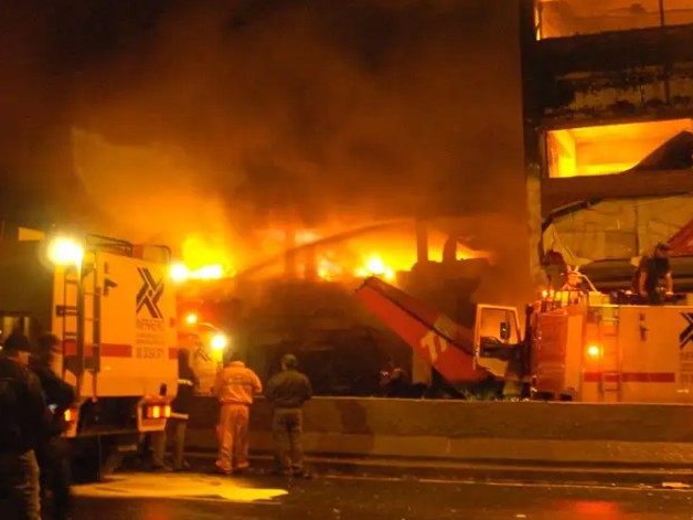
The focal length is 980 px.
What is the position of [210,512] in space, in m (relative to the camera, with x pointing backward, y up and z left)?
(-7.98, -2.02, 1.09)

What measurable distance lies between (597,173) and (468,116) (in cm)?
279

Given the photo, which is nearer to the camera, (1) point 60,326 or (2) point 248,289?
(1) point 60,326

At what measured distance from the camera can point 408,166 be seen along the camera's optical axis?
20.0 m

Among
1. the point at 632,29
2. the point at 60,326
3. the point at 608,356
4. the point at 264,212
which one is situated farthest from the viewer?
the point at 264,212

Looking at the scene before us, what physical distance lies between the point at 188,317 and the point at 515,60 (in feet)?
31.4

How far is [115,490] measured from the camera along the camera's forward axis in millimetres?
9359

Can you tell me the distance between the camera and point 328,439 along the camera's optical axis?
1260 centimetres

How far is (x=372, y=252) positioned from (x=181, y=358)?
9.05 metres

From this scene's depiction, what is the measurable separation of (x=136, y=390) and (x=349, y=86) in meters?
11.4

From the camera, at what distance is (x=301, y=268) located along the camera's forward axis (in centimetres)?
2075

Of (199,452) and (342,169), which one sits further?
(342,169)

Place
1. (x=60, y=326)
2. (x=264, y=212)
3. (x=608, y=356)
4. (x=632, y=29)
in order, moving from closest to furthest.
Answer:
1. (x=60, y=326)
2. (x=608, y=356)
3. (x=632, y=29)
4. (x=264, y=212)

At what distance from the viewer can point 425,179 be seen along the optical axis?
19.9 metres

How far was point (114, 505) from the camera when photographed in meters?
8.50

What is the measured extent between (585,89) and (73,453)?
11.6 m

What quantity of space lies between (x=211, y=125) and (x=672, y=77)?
31.6 ft

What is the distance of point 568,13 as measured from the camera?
63.6 ft

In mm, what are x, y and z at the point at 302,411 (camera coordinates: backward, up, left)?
(-12396, -1896, 540)

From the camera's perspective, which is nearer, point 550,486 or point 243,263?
point 550,486

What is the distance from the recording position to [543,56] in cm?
1792

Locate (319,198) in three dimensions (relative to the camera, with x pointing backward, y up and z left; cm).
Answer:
(-2072, 130, 56)

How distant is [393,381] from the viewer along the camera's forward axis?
1456 centimetres
